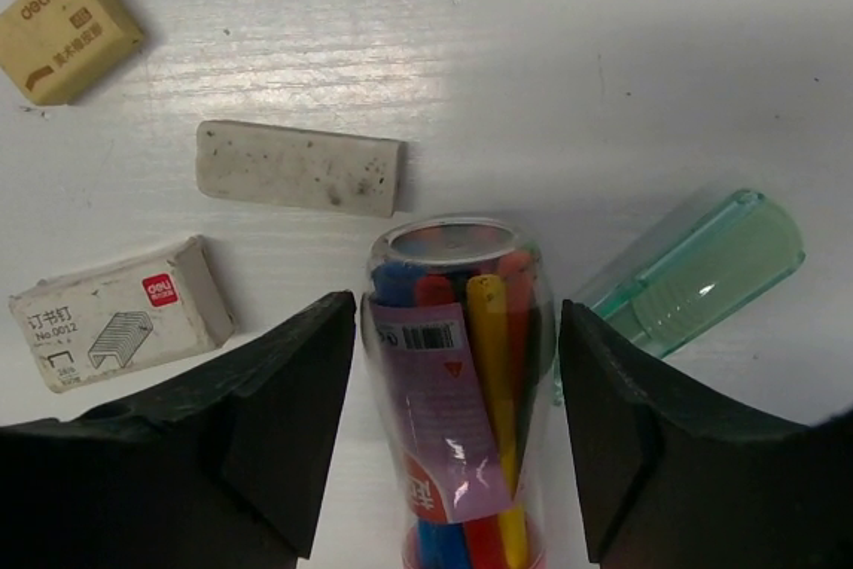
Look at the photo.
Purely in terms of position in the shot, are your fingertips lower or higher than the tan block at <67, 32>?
lower

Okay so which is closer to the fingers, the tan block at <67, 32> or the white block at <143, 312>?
the white block

